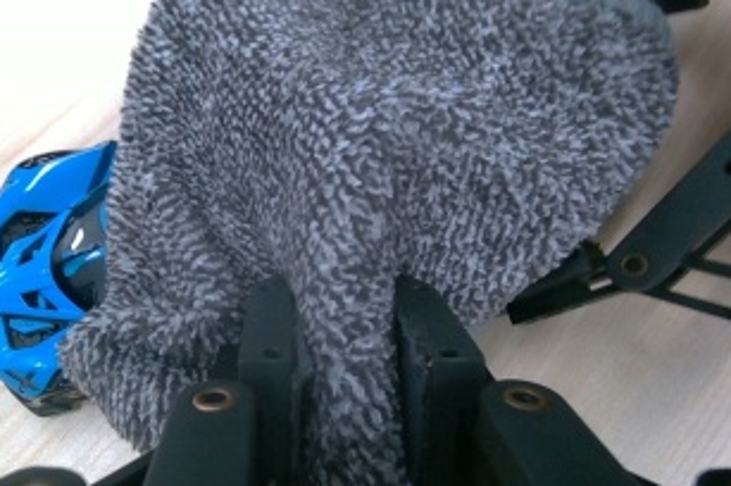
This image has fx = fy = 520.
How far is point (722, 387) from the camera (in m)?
0.138
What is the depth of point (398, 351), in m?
0.080
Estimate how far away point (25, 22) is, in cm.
18.5
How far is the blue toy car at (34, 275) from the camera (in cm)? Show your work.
Real span ≈ 6.3 cm
Endpoints: (9, 387), (62, 155)
Apparent span = √((62 − 9)² + (387 − 155)²) = 238 px
Depth = focal length × real span / apparent span = 520 × 6.3 / 238 = 13.8 cm
